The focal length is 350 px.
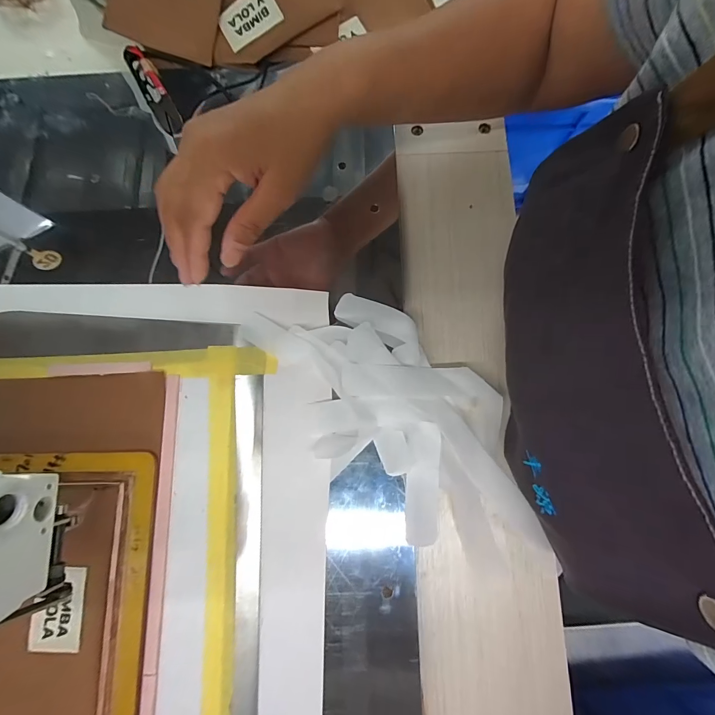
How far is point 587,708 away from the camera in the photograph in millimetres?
447

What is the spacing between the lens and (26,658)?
258 millimetres

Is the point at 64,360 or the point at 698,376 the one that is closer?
the point at 698,376

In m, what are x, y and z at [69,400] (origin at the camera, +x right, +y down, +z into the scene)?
(-0.248, 0.037, 0.300)

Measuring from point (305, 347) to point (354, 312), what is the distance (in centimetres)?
5.1

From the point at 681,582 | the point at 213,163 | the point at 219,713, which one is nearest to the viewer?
the point at 681,582

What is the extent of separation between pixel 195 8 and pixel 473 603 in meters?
0.603

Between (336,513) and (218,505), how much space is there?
94 millimetres

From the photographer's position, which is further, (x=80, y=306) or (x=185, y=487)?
(x=80, y=306)

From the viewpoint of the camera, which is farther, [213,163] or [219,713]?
[219,713]

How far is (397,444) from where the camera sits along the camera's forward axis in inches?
10.83

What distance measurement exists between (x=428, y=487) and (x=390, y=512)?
37 mm

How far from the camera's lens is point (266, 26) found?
34.2 cm

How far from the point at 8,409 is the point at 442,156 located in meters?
0.459

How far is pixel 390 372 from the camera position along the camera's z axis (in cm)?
27.9

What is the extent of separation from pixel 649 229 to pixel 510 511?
0.219 metres

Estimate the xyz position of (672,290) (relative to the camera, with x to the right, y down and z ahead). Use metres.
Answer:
(0.149, -0.032, 0.164)

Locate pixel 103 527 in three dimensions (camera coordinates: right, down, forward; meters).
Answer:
(-0.200, 0.135, 0.275)

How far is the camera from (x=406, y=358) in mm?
292

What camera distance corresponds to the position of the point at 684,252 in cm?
16.1

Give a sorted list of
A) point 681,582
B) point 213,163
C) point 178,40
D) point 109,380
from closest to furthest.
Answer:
1. point 681,582
2. point 213,163
3. point 109,380
4. point 178,40

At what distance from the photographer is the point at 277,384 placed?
0.295m

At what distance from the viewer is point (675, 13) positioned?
0.165m
